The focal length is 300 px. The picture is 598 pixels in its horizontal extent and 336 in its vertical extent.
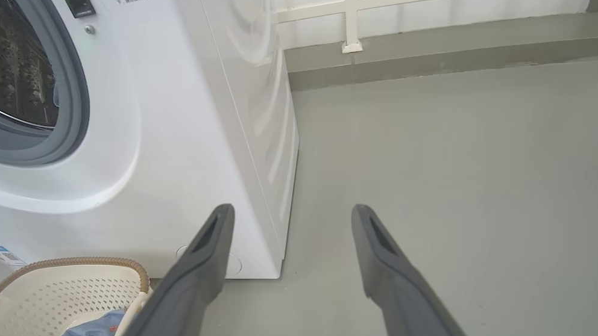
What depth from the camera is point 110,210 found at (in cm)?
38.6

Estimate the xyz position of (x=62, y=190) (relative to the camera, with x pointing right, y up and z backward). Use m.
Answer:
(-0.332, -0.032, -0.392)

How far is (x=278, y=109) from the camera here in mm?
521

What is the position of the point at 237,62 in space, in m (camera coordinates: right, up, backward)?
(-0.068, 0.117, -0.322)

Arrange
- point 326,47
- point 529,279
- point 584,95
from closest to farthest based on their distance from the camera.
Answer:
point 529,279 < point 584,95 < point 326,47

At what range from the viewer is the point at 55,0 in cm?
22.8

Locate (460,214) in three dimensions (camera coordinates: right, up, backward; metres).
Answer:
(0.288, -0.082, -0.544)

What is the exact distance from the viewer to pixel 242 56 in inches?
13.32

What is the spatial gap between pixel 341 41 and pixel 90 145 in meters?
0.873

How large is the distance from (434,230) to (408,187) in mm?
110

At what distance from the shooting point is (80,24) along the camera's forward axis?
24.0 centimetres

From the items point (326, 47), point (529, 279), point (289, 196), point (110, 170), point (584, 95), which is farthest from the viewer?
point (326, 47)

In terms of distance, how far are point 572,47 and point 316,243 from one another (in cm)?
94.5

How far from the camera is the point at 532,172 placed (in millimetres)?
588

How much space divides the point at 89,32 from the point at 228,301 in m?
0.421

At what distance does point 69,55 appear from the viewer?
0.258m

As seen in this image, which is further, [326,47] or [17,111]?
[326,47]

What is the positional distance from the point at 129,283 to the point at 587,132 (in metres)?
0.944

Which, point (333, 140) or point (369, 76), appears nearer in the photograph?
point (333, 140)

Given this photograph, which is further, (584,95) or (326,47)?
(326,47)

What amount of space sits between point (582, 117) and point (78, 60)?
3.122 ft

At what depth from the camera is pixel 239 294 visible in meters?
0.490

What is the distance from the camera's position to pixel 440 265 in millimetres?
476
